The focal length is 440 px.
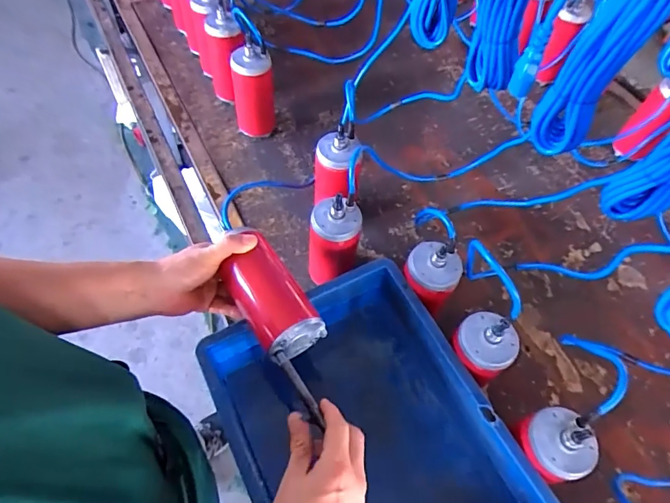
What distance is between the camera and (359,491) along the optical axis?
0.415 meters

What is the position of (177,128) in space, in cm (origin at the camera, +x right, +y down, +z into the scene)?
(-33.5, -26.1, 94.6)

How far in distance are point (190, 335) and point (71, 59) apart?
4.960 feet

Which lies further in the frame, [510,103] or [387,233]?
[510,103]

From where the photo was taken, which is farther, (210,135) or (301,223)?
(210,135)

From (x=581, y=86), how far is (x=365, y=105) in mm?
647

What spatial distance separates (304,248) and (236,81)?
13.29 inches

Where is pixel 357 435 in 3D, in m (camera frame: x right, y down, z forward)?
(0.023, 0.187, 0.451)

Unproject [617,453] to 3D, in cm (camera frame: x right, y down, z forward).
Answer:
(42.8, 30.7, 67.4)

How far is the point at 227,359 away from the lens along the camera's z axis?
61.4 cm

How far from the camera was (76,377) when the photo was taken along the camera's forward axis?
0.349 metres

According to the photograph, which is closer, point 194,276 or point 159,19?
point 194,276

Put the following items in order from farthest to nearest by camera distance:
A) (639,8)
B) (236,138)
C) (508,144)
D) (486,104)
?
(486,104) > (236,138) > (508,144) > (639,8)

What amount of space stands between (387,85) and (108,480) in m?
0.961

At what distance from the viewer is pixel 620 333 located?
0.758m

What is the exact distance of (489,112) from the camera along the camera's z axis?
3.417 ft

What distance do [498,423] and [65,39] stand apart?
7.896 ft

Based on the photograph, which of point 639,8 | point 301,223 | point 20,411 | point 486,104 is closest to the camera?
point 20,411

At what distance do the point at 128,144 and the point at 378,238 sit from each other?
145.3cm

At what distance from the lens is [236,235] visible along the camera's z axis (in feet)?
1.809

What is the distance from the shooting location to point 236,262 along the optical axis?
0.551 metres

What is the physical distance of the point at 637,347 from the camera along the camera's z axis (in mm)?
746

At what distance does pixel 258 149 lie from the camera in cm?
92.4
